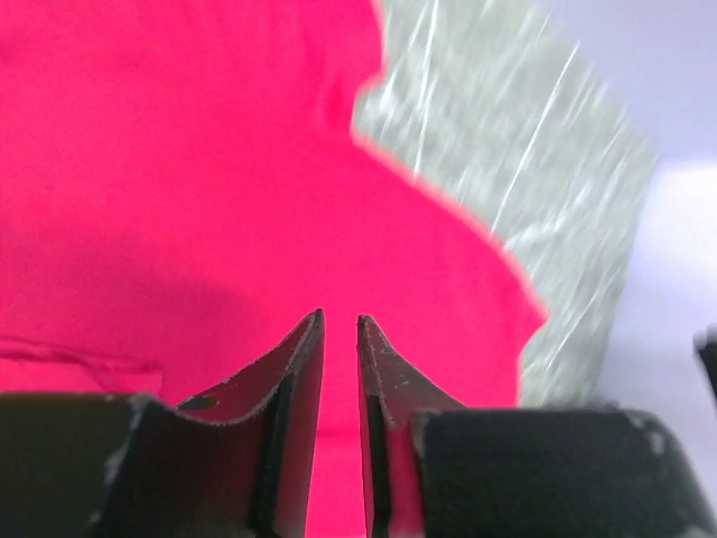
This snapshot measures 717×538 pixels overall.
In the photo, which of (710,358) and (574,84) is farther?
(574,84)

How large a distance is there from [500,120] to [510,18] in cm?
10.3

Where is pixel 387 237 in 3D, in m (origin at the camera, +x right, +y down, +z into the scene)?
(0.026, -0.030, 0.381)

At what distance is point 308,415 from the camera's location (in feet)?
0.348

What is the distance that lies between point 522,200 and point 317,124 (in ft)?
0.945

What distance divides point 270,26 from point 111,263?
0.184 m

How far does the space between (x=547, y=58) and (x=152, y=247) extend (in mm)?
473

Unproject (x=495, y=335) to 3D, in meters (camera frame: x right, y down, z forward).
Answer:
(0.161, 0.074, 0.509)

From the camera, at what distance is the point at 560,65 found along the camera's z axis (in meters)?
0.517

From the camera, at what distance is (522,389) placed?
57.1 cm

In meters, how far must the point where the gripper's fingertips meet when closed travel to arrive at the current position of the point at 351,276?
0.211

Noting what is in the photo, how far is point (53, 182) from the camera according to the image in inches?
8.90

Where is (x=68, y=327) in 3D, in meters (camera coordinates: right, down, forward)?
(-0.158, 0.031, 0.238)

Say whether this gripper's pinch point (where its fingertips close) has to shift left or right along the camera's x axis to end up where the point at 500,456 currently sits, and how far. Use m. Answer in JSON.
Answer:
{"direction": "right", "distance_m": 0.016}

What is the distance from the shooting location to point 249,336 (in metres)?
0.307

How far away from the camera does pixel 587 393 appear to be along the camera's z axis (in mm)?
705

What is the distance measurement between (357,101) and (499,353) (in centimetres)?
33.3

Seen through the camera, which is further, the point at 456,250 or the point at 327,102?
the point at 456,250

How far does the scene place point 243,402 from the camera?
7.4 centimetres

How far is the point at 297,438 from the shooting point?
8.9 cm

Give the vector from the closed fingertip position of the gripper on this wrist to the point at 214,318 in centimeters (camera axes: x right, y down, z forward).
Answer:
(-8.8, 1.3, 13.9)

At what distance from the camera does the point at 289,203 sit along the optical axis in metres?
0.319

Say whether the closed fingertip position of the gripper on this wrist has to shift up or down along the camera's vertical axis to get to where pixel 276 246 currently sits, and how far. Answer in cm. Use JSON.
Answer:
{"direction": "up", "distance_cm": 3.6}

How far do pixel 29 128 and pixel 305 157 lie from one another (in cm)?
16.5

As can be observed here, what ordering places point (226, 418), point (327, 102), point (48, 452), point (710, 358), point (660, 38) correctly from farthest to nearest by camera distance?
point (660, 38), point (710, 358), point (327, 102), point (226, 418), point (48, 452)

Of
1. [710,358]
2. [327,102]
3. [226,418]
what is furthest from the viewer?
[710,358]

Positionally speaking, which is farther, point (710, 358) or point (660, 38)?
point (660, 38)
